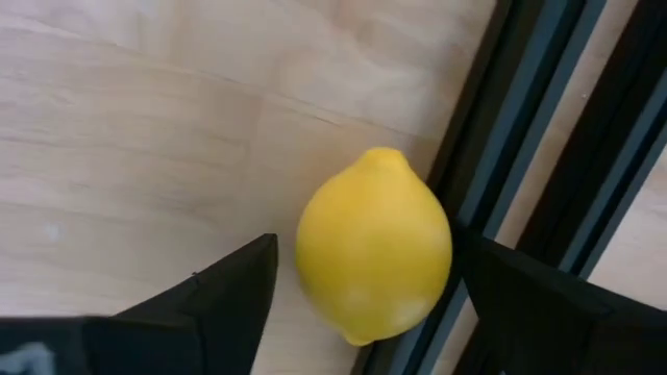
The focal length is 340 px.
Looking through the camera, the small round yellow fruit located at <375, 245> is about 8 centimetres away.
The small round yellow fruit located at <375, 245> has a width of 4 centimetres.
